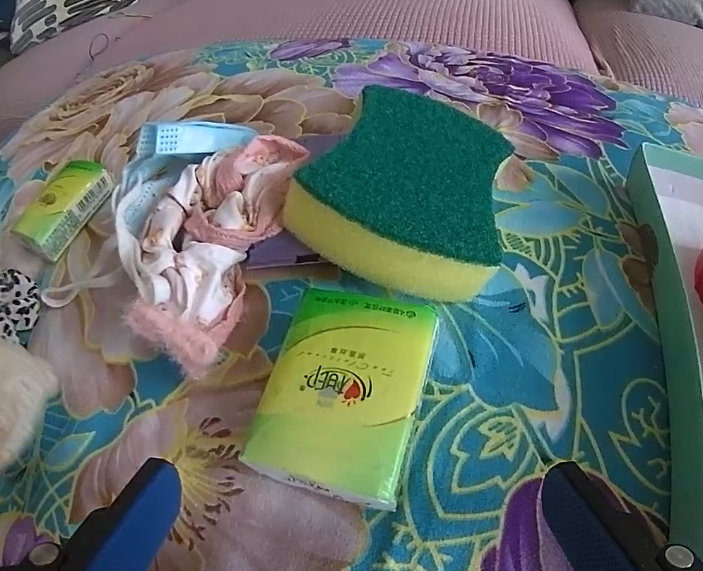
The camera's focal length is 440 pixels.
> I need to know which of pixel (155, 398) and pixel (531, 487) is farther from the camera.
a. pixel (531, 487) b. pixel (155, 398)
b
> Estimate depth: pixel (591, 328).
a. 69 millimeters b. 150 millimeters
b
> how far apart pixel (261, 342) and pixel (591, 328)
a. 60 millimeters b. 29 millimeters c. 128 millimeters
c
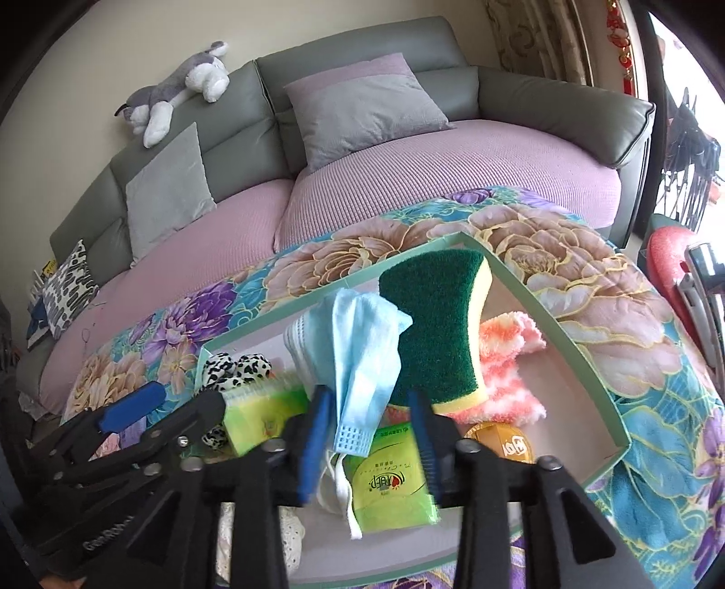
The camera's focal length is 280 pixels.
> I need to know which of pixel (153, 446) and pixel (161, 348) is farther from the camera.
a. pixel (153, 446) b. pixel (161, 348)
b
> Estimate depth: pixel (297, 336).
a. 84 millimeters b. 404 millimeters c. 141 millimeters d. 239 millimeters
c
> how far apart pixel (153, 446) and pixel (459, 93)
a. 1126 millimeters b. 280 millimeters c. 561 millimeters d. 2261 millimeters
a
